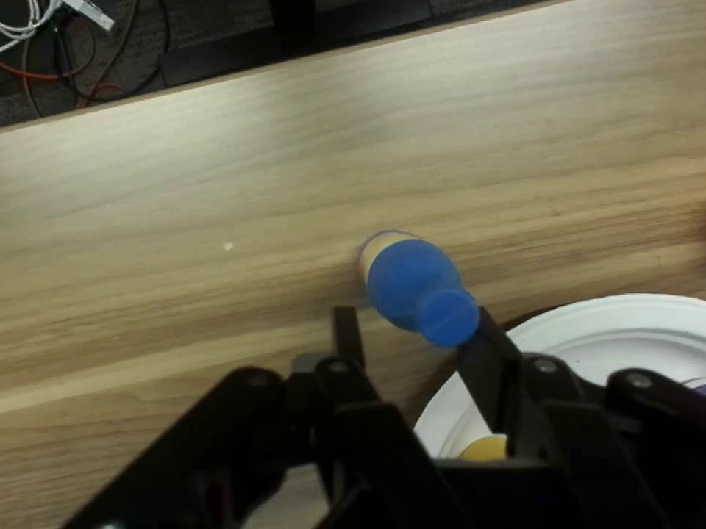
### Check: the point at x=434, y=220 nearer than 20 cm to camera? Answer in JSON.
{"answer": false}

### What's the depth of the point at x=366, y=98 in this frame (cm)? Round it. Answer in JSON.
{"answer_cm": 25}

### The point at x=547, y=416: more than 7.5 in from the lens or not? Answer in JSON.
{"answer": false}

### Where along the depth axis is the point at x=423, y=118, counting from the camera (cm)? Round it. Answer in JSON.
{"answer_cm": 25}

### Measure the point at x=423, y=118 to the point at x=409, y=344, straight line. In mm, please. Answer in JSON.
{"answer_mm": 107}

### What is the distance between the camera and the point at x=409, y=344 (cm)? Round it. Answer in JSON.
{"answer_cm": 26}

